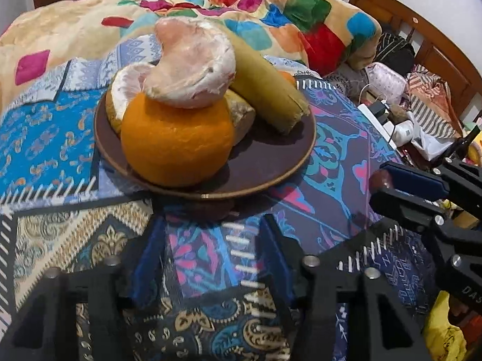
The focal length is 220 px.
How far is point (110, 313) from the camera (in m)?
0.049
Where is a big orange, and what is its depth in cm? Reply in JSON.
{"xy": [171, 146], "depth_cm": 10.1}
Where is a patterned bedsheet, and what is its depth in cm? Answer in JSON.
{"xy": [36, 200], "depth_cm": 12.7}
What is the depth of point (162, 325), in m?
0.093
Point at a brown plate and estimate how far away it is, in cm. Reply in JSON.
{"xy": [265, 157], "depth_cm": 16.0}
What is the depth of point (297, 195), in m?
0.152
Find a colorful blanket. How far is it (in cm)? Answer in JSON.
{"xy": [322, 32], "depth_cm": 46.9}
